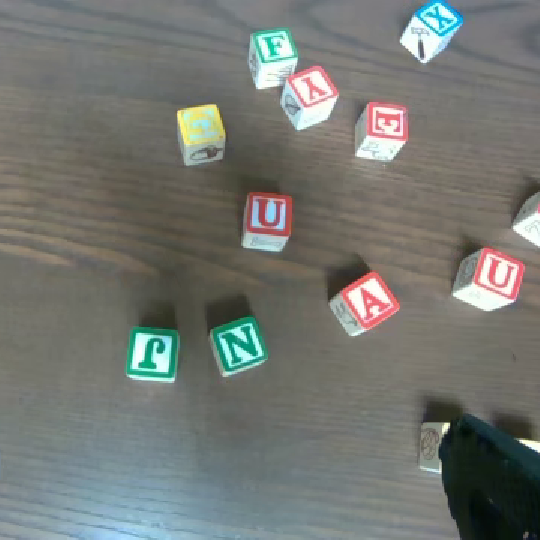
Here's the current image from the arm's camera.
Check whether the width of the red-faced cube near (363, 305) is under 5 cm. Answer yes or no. yes
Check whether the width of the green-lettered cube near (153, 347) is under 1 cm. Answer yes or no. no
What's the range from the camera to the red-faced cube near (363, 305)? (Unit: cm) The red-faced cube near (363, 305) sits about 31.6 cm away.
